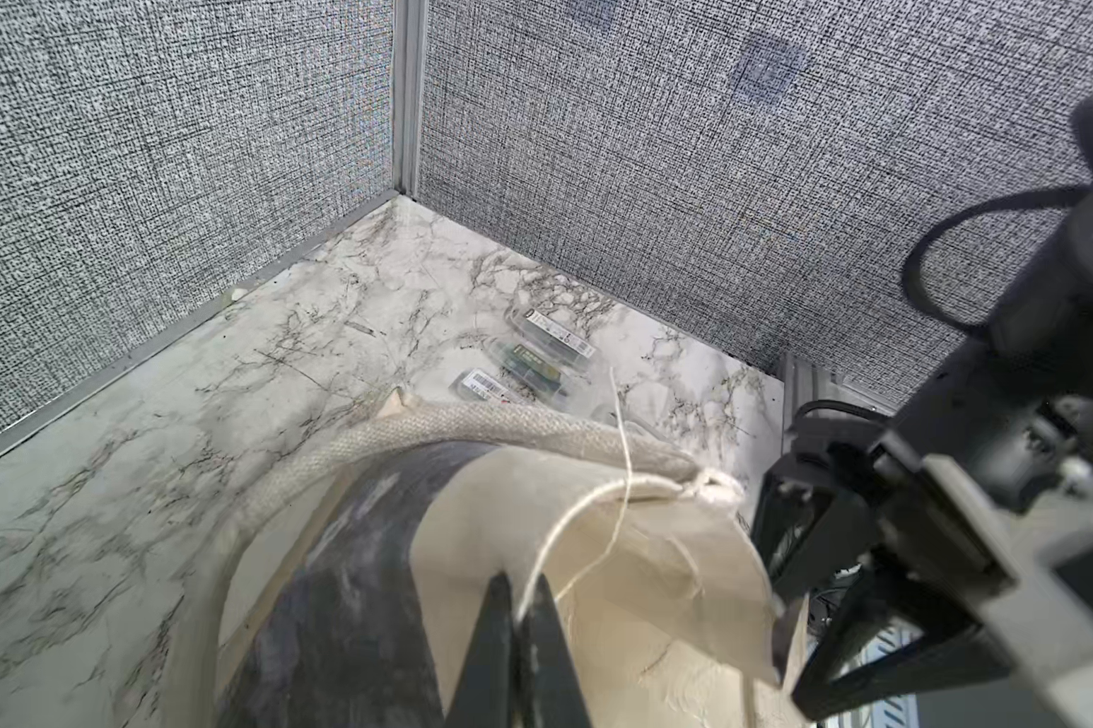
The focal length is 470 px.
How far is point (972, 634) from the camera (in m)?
0.169
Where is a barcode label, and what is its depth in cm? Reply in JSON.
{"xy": [558, 331], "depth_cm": 67.2}
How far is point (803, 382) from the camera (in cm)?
68.1
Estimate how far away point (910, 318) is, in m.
0.624
